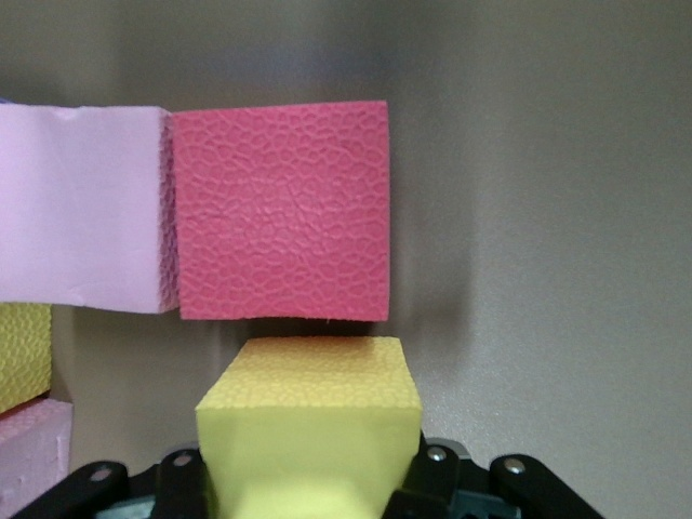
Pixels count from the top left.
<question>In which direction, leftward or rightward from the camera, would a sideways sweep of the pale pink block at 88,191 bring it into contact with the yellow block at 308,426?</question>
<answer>rightward</answer>
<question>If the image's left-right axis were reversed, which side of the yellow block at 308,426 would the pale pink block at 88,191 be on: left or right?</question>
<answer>right</answer>
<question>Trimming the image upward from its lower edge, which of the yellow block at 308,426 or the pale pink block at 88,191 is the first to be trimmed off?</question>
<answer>the yellow block</answer>
